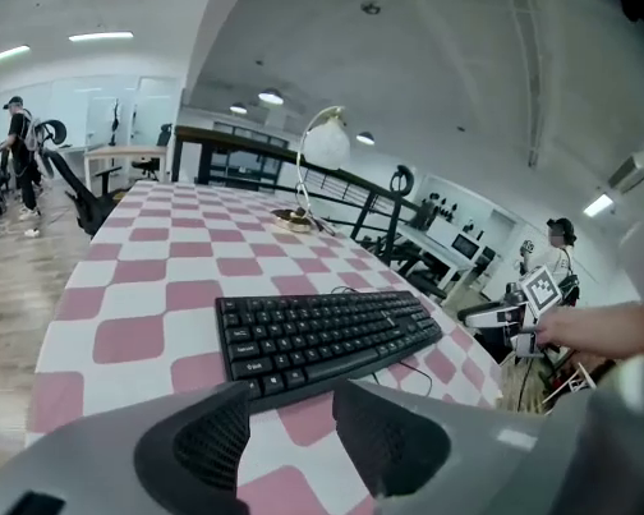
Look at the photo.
**How far away does pixel (x=386, y=330) sit from the point where this was shot?
[A] 308 millimeters
[B] 148 millimeters**
A

**the keyboard near (x=326, y=331) further than 500 millimeters from cam
[A] Yes
[B] No**
B

**Could you estimate how far pixel (x=431, y=168) is from the camera?
[A] 5404 millimeters
[B] 3392 millimeters**
A

